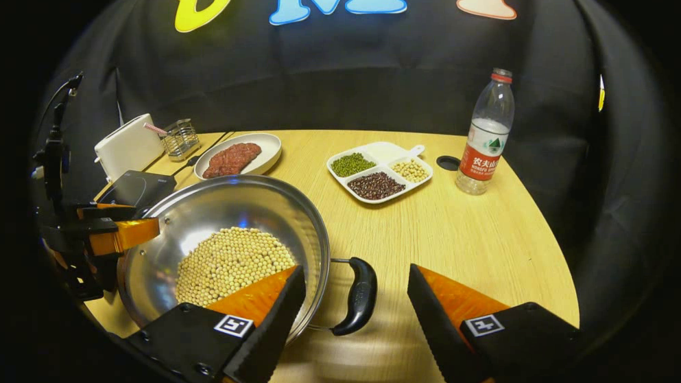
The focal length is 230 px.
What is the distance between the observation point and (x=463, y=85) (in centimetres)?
42.6

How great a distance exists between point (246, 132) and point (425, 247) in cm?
63.3

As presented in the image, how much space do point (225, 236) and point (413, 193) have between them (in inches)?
11.45

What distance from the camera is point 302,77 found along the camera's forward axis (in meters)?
0.51

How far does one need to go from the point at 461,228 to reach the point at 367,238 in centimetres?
13.3

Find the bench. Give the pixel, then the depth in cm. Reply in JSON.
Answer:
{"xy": [466, 235], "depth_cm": 25.7}

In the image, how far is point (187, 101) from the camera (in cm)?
61.5

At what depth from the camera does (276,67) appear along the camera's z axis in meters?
0.49

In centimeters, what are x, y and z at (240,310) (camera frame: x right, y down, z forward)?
(-5.1, 6.8, 8.8)

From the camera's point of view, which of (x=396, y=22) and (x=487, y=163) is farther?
(x=396, y=22)

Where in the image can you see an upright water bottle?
(487, 136)

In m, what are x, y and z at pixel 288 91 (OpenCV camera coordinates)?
(-0.150, -0.309, 0.540)

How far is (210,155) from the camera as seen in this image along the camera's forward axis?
0.47m

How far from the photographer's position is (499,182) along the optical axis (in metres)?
0.33

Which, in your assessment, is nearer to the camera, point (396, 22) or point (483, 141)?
point (483, 141)

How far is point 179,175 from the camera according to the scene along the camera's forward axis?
0.44 meters

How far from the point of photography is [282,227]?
0.849ft

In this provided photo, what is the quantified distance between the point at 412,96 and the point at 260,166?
405 millimetres

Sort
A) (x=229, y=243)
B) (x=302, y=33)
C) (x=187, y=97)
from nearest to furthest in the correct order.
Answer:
(x=229, y=243) → (x=302, y=33) → (x=187, y=97)
